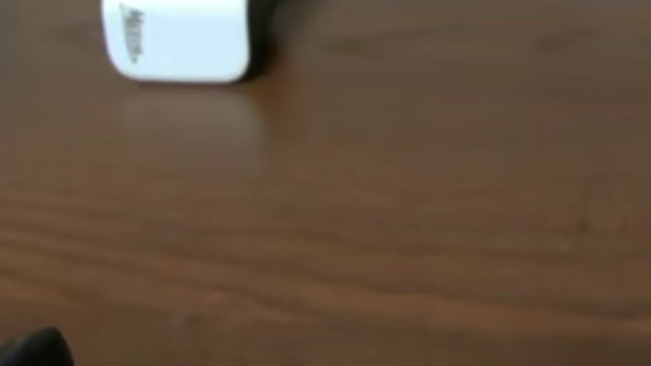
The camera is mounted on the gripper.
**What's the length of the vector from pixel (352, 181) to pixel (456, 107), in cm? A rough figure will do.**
9 centimetres

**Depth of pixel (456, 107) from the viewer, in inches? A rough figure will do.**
18 inches

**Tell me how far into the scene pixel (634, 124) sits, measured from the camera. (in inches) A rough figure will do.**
17 inches

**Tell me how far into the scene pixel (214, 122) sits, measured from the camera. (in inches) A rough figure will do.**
19 inches

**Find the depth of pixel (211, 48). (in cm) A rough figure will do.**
49 centimetres

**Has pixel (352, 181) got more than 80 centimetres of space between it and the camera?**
No

